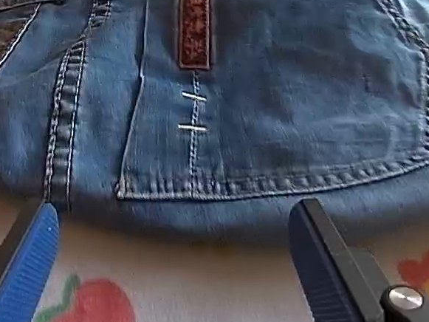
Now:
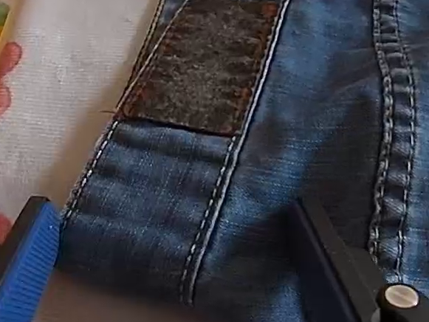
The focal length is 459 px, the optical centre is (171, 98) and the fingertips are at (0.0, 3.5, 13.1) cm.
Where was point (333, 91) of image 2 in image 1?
[43, 65]
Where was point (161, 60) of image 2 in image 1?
out of view
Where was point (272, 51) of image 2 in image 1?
[12, 47]
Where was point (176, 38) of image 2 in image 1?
out of view
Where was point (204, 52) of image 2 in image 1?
out of view
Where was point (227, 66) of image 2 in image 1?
out of view
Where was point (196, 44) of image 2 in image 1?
out of view
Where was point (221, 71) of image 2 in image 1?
out of view
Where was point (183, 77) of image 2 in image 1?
out of view
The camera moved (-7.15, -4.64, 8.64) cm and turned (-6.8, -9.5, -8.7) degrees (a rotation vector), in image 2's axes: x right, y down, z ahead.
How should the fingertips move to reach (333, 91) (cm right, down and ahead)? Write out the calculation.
In image 1: (43, 65)
Lens distortion: small
With the camera's turn undone = (43, 65) rotated by (6.8, 9.5, 8.7) degrees = (131, -2)
Parallax in x = 131 - 333 = -202 px
Pixels from centre = 131 - 171 = -40 px
Depth = (focal length · move right - pixels from centre · move ahead) / parallax = (459 · (-7.15) - (-40) · 8.64) / (-202) = (-3281.85 - (-345.6)) / (-202) = -2936.25 / (-202) = 14.5 cm
Right of the camera ≈ 5.3 cm
Down from the camera ≈ -0.3 cm
From the fingertips = (right, down, depth) - fingertips = (5.3, -0.3, 14.5) - (0.0, 3.5, 13.1) = (5.3, -3.8, 1.4) cm
Would the fingertips close on that exact spot? no
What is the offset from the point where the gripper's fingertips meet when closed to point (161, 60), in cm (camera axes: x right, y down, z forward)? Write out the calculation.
In image 1: out of view, so can't triangulate
Depth ≈ 15.4 cm
Right of the camera = (x - centre x) · depth / focal length = (161 - 171) · 15.4 / 459 = -0.3 cm
Down from the camera = (y - centre y) · depth / focal length = (60 - 98) · 15.4 / 459 = -1.3 cm
From the fingertips = (right, down, depth) - fingertips = (-0.3, -1.3, 15.4) - (0.0, 3.5, 13.1) = (-0.3, -4.8, 2.3) cm
Would the fingertips close on that exact spot? no
